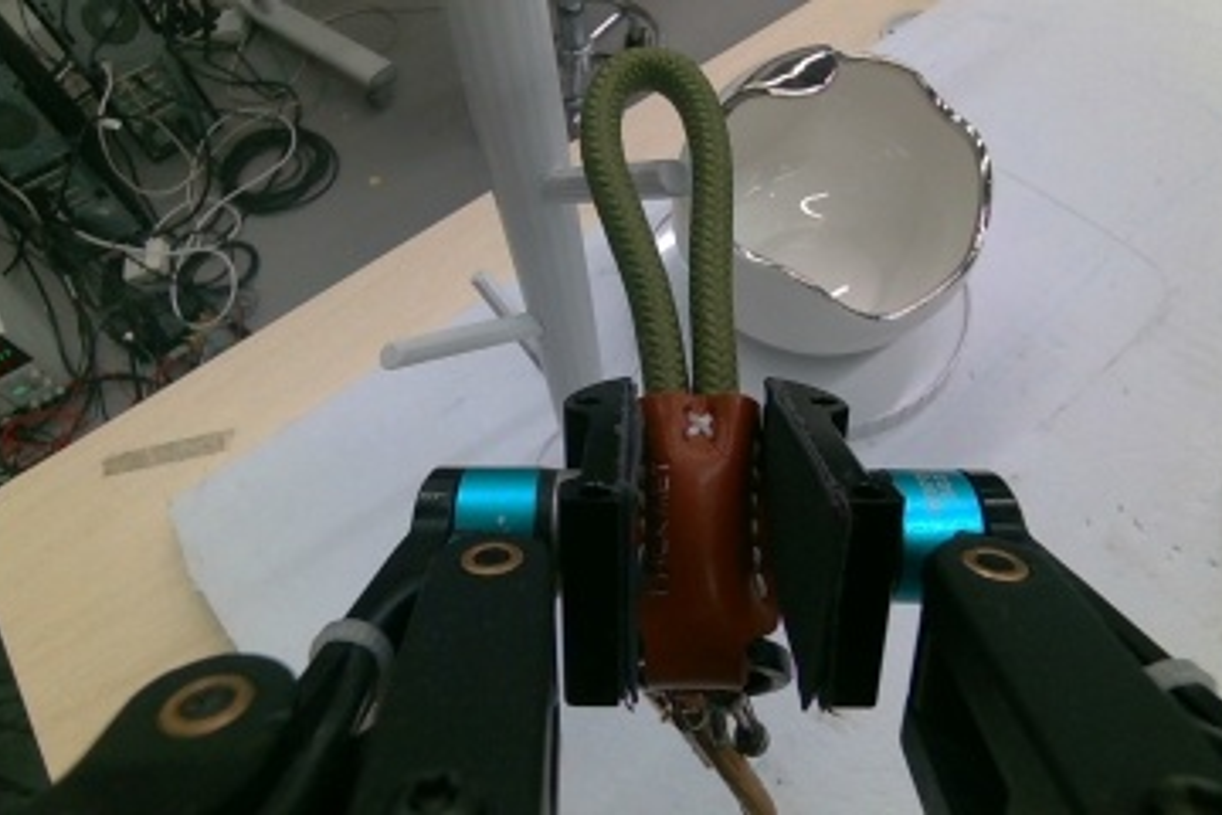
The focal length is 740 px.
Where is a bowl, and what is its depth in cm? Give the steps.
Position in the image: (860, 161)
Edges: (852, 56), (870, 347)
Size in pixels = sqrt((870 - 852)^2 + (347 - 56)^2) = 292 px
Real size: about 12.8 cm
Depth = focal length * real size / size in pixels = 740 * 12.8 / 292 = 32.4 cm
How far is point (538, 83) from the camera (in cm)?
15.0
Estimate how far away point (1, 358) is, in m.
1.054
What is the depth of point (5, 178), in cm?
114.9
